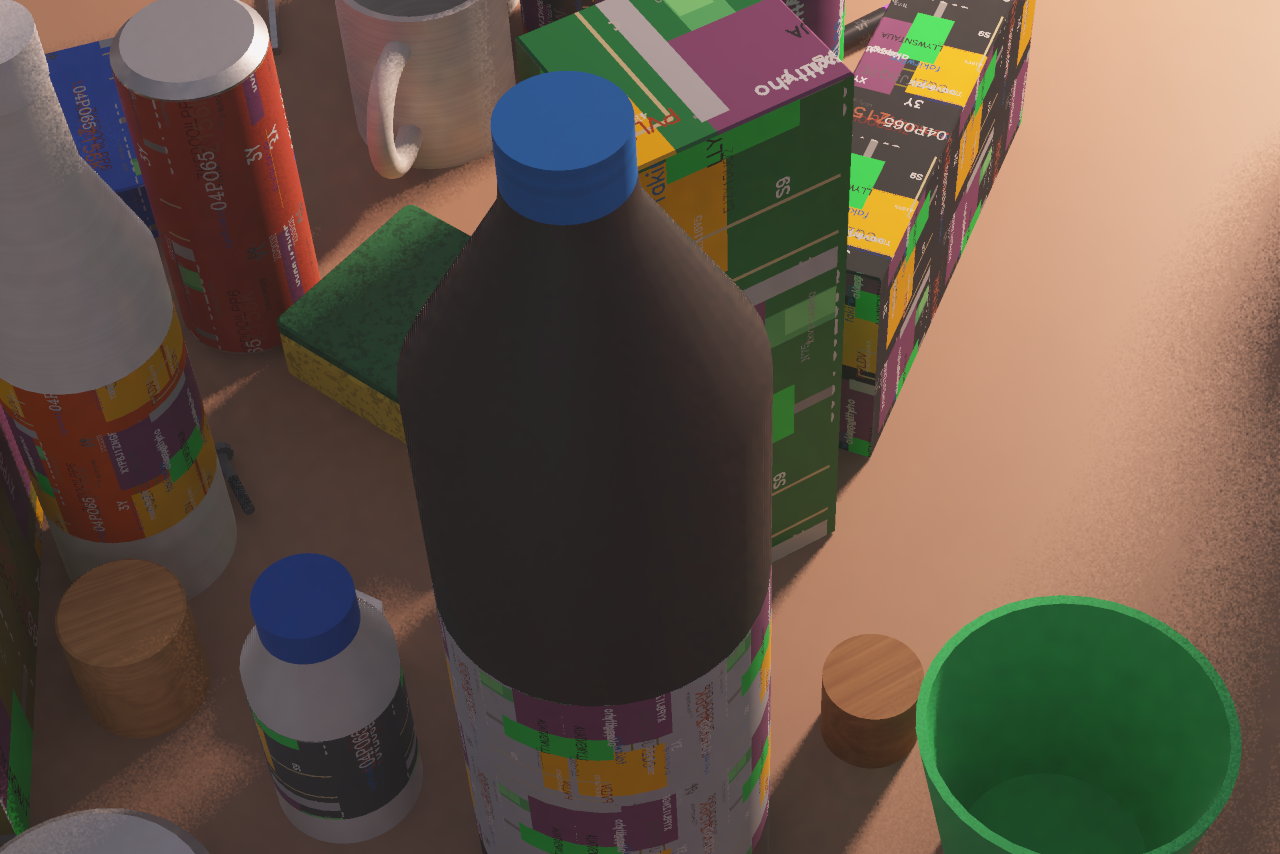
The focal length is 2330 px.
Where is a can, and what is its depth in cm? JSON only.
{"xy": [217, 166], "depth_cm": 78.3}
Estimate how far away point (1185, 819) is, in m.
0.68
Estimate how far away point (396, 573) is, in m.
0.80
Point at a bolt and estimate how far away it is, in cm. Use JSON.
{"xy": [232, 476], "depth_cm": 81.7}
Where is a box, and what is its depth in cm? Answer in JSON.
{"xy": [920, 180], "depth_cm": 77.5}
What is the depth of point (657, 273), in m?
0.50
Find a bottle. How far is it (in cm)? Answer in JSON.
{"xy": [596, 500], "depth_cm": 51.4}
